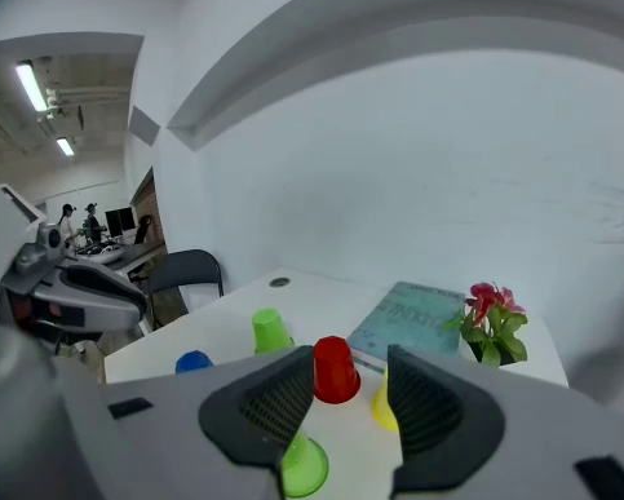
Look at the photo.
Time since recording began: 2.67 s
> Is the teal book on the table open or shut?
Shut
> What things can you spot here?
I can see a gripper, red, green, yellow and blue cups, a book, a plant with flowers, a white table, a dark chair and some people in the background.
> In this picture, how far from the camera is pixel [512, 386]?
39 millimetres
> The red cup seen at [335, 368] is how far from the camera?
219 millimetres
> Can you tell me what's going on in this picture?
A robot gripper reaches over a white table with colourful plastic cups, a book and a flowering plant, while people stand in a room in the background.
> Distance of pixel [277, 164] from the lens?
619 millimetres
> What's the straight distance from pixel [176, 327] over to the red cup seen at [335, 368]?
437 millimetres
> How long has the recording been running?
The recording has been running for 2.67 seconds.
